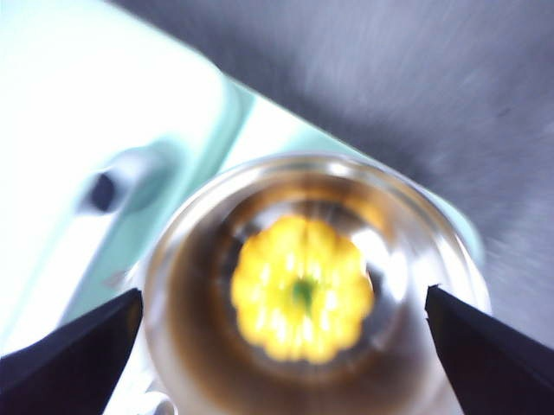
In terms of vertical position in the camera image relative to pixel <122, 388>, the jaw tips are further up.
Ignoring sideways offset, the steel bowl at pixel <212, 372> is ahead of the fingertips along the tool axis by 48 mm.
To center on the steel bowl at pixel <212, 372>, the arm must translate left.
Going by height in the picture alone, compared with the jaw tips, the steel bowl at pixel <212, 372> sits lower.
